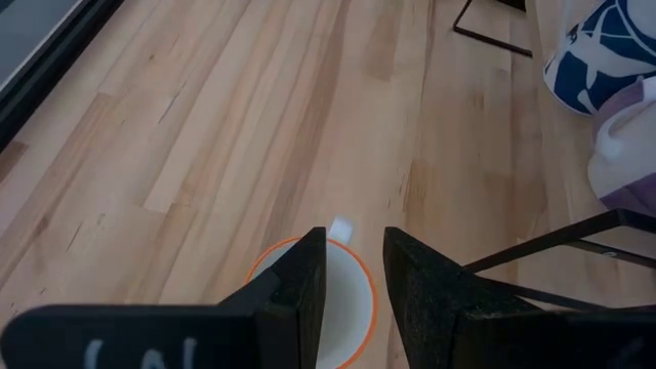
The orange-rimmed mug at (343, 298): how far above or below the gripper axis, as the wrist camera sees it? -> Target offset 8.7 cm down.
Please tell me the depth of the orange-rimmed mug at (343, 298) as seen from the camera. -> 21.8 cm or so.
